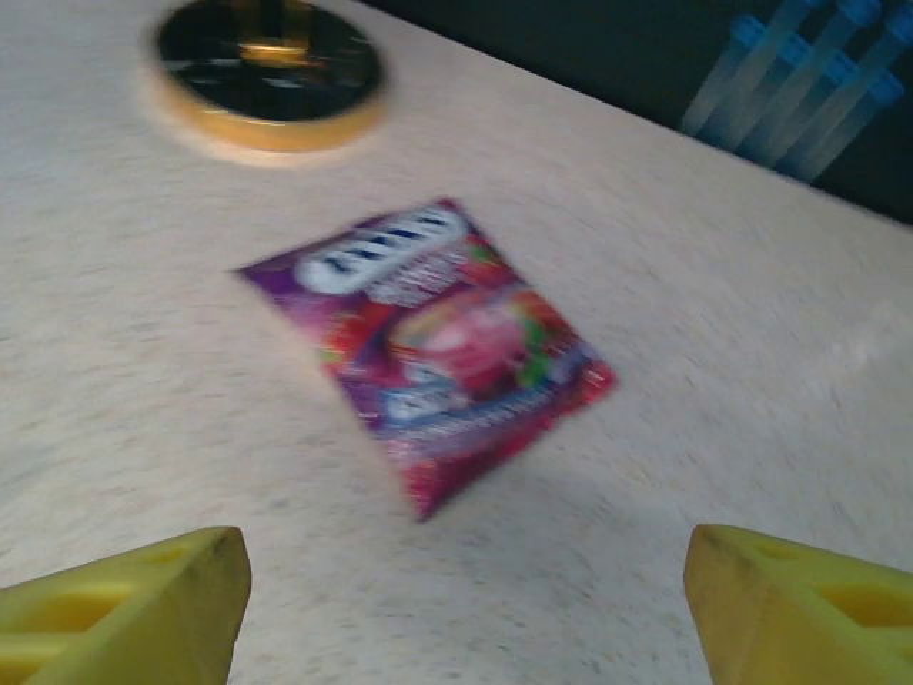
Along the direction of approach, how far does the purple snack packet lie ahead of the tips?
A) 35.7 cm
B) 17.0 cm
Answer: B
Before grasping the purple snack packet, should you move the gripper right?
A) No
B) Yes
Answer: A
